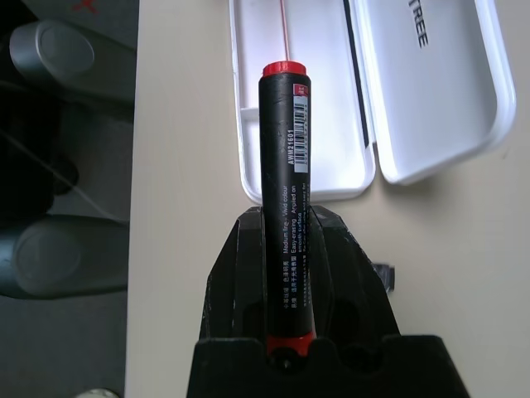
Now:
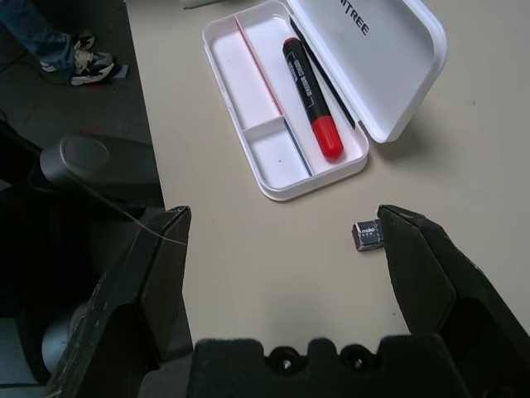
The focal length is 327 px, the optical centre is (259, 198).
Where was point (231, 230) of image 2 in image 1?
[198, 221]
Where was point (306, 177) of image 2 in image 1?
hidden
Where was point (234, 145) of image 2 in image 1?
[229, 121]
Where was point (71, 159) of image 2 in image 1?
[48, 54]
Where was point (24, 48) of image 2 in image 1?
out of view
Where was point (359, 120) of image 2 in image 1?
[375, 142]
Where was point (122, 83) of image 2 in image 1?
out of view
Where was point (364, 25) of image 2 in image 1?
[424, 34]
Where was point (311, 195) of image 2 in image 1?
hidden
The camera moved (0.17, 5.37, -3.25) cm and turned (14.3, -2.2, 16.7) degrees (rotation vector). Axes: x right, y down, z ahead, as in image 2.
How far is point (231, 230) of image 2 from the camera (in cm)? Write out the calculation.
In image 1: (198, 221)
Lens distortion: small
With the camera's turn undone = (198, 221) rotated by (-14.3, 2.2, -16.7) degrees = (230, 321)
Shift in y = 321 − 230 = 91 px
Pixels from centre = 321 − 198 = 123 px
Depth = (focal length × move down − pixels from centre × move ahead) / shift = (327 × 5.37 − 123 × (-3.25)) / 91 = (1755.99 − (-399.75)) / 91 = 2155.74 / 91 = 23.7 cm
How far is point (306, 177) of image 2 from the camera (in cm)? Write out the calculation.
In image 1: hidden, so can't triangulate
Depth ≈ 24.6 cm
